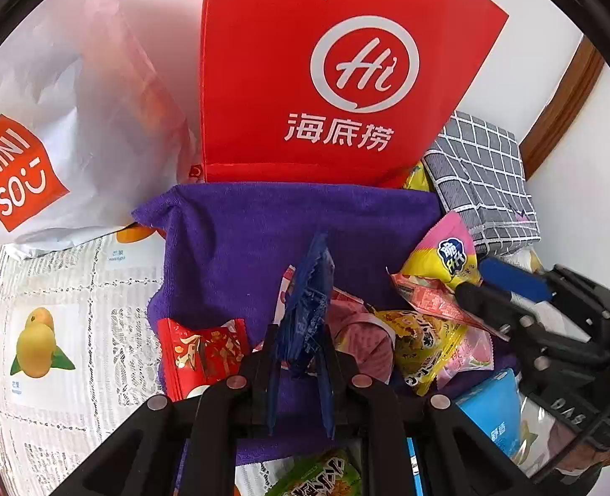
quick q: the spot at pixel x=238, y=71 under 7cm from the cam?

no

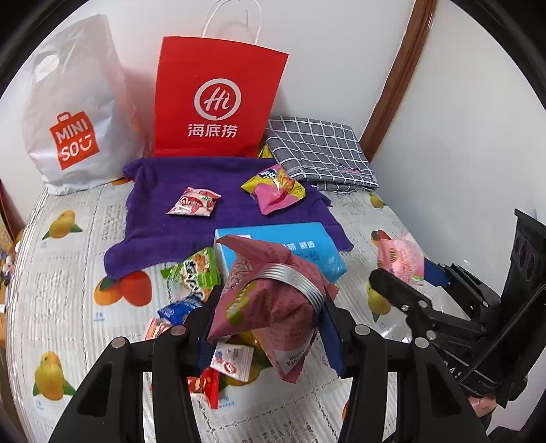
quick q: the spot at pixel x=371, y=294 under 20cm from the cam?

no

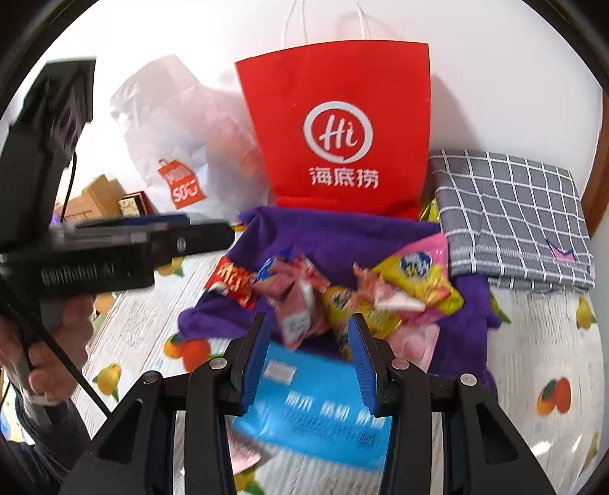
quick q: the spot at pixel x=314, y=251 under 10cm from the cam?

no

